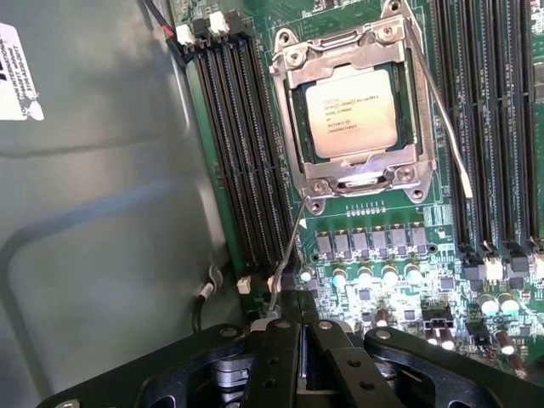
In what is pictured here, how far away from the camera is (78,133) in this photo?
0.414 ft

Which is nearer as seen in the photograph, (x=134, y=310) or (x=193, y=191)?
(x=134, y=310)

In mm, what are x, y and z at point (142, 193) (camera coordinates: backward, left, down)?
(-157, 61, -7)

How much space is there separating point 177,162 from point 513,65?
171mm

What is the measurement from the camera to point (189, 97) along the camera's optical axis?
20.0 cm

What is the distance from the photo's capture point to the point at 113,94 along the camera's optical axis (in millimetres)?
146

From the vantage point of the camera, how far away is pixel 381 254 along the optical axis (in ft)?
0.630

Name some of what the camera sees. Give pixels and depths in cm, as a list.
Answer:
- motherboard socket [296, 77]: 17.5 cm

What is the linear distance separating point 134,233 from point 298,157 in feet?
0.311

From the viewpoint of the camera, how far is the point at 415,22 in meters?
0.158

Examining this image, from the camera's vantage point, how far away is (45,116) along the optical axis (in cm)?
11.4

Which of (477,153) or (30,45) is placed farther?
(477,153)

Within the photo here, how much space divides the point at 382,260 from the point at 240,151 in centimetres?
10.5

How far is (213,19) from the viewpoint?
168 mm

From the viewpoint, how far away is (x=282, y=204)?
0.200 metres

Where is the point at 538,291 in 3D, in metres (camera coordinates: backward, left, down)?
(-0.173, -0.140, 0.044)

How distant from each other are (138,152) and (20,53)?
58 mm

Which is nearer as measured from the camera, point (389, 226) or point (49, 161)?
point (49, 161)
